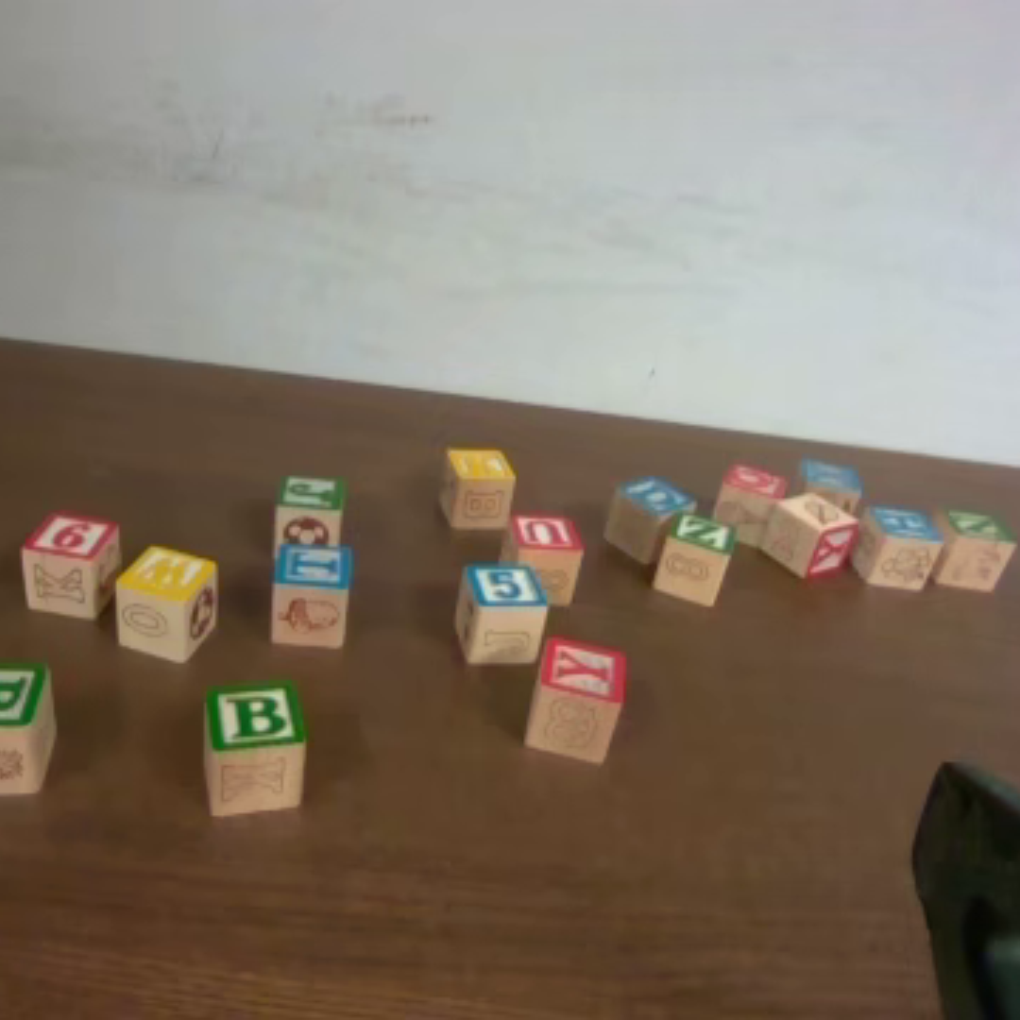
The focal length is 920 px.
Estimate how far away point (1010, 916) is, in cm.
7.6
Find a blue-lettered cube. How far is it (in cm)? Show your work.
Position in the image: (313, 568)
Edges: (308, 643), (314, 547)
Apparent size = sqrt((314 - 308)**2 + (643 - 547)**2) = 96 px
Physical size ~ 3.9 cm
Distance = focal length * physical size / apparent size = 920 * 3.9 / 96 = 37.4 cm
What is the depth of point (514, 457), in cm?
55.0
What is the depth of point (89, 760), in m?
0.314
